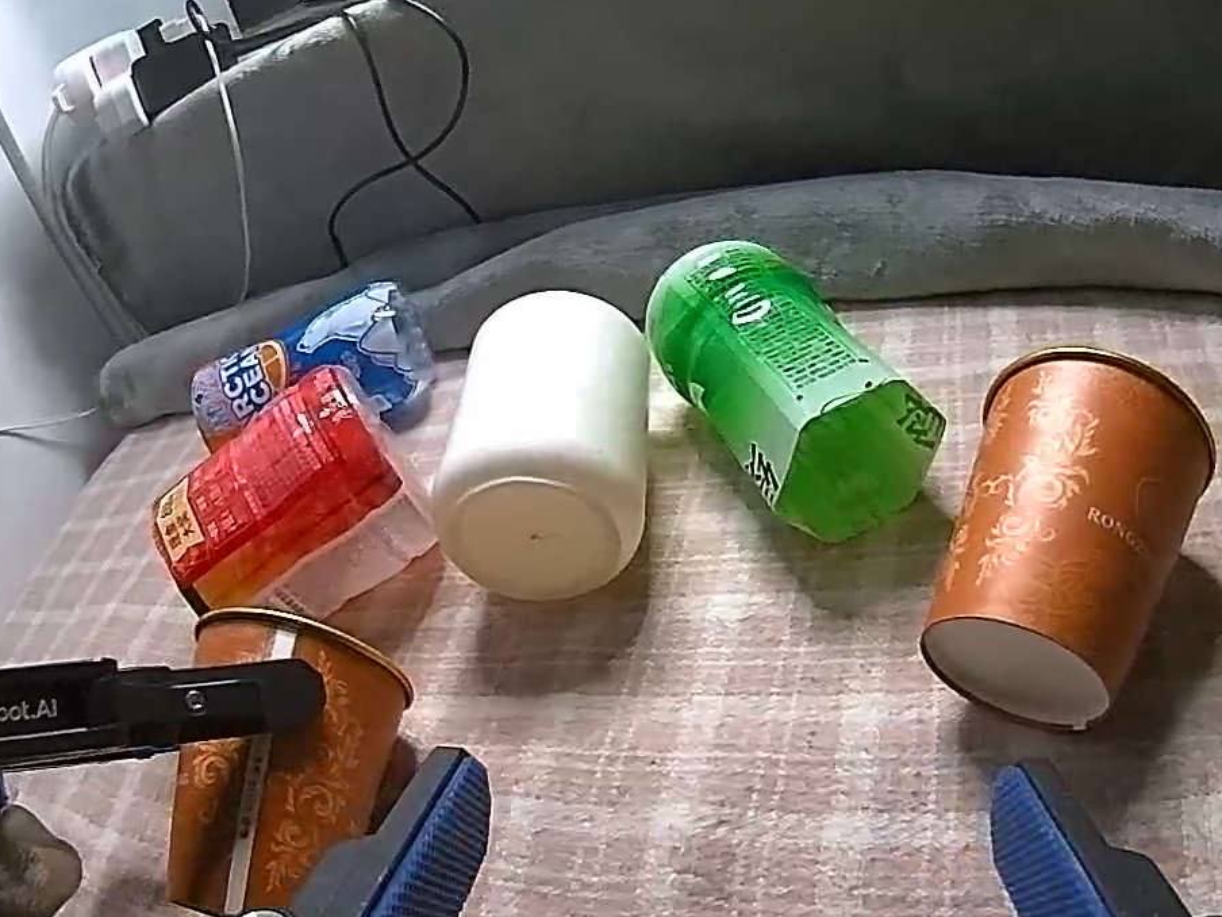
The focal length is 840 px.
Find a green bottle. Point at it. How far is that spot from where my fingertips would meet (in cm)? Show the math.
Where the fingertips would meet: at (739, 780), depth ≈ 12.9 cm
Green bottle: at (829, 429), depth ≈ 24.2 cm
Ahead = object depth − fingertip depth = 24.2 − 12.9 = 11.3 cm
Right of the fingertips ≈ 2.7 cm
Down from the fingertips ≈ -7.2 cm
Straight-line distance = √(ahead² + right² + down²) = √(11.3² + 2.7² + (-7.2)²) = 13.7 cm
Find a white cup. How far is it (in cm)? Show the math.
Location: (535, 503)
Opposite edges: (447, 442), (646, 448)
Apparent size = √((646 − 447)² + (448 − 442)²) = 199 px
Real size ≈ 6.4 cm
Depth = focal length × real size ÷ apparent size = 840 × 6.4 ÷ 199 = 27.0 cm
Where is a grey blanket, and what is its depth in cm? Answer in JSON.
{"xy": [911, 234], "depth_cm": 34.4}
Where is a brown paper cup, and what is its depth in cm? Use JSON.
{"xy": [1099, 460], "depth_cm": 19.3}
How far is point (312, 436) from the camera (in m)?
0.263
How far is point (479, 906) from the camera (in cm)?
21.2
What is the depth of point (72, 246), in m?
0.468
